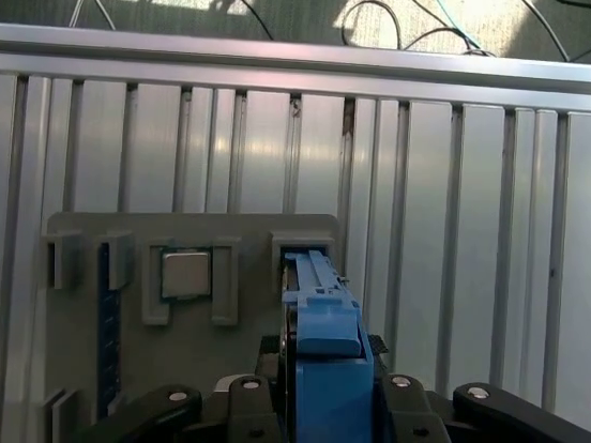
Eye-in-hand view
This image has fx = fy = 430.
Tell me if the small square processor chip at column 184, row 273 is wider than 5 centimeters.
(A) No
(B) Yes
A
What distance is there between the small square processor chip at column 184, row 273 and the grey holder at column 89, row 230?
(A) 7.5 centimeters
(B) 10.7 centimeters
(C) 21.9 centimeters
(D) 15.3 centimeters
A
